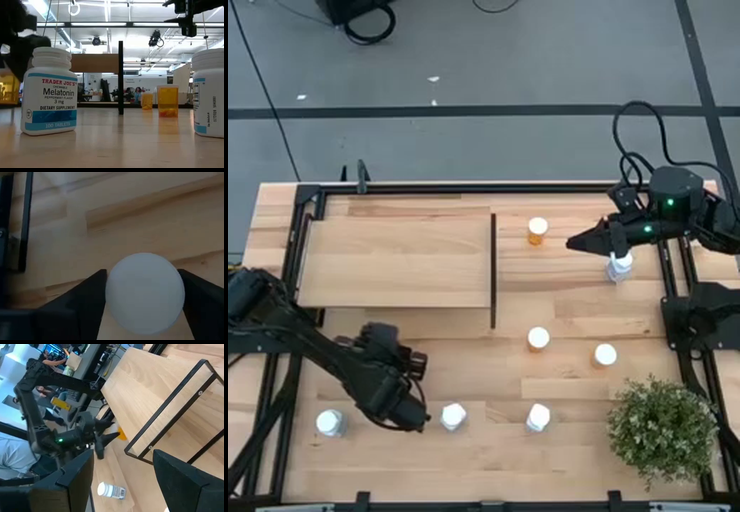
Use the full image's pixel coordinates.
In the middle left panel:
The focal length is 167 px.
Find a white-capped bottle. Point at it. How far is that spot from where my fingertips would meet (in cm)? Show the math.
Where the fingertips would meet: at (143, 277), depth ~ 11.0 cm
White-capped bottle: at (144, 292), depth ~ 9.1 cm
Ahead = object depth - fingertip depth = 9.1 - 11.0 = -1.9 cm
Right of the fingertips ~ -0.1 cm
Down from the fingertips ~ 0.5 cm
Straight-line distance = sqrt(ahead**2 + right**2 + down**2) = sqrt((-1.9)**2 + (-0.1)**2 + 0.5**2) = 2.0 cm
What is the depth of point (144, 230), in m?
0.206
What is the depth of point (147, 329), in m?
0.086
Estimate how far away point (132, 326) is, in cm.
8.7
